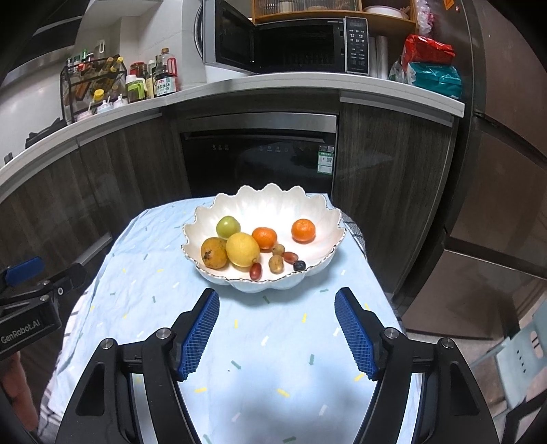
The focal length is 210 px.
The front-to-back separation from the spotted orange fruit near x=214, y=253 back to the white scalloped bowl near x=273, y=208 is 5.6 inches.
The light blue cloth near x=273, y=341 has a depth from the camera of 9.9 inches.
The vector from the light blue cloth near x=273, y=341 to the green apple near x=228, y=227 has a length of 8.9 inches.
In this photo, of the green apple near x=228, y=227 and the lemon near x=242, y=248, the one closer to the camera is the lemon.
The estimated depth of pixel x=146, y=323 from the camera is 10.4 inches.
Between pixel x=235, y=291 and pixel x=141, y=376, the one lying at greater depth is pixel x=235, y=291.
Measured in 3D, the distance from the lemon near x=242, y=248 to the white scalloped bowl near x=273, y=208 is 6.5 inches.
